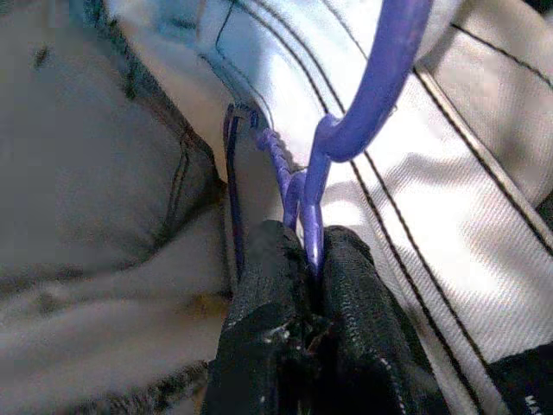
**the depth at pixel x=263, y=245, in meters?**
Maybe 0.08 m.

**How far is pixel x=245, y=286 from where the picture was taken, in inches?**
I'd say 3 in.

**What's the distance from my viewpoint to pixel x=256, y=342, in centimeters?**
6 cm.

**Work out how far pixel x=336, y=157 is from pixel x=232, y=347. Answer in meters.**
Just about 0.04 m.

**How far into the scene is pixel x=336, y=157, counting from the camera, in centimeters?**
It's about 7 cm away.

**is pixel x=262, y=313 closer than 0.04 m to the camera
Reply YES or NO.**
NO.

